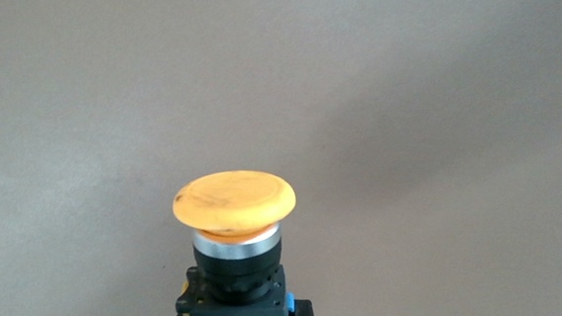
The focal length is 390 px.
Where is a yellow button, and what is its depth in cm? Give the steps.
Position in the image: (232, 202)
Edge pixels: (173, 203), (294, 203)
Apparent span = 294 - 173 = 121 px
Physical span ≈ 3.8 cm
Distance from the camera = focal length · physical span / apparent span = 390 · 3.8 / 121 = 12.2 cm
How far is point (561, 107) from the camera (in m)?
0.24
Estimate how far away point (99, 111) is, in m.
0.24
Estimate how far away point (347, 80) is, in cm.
23.4
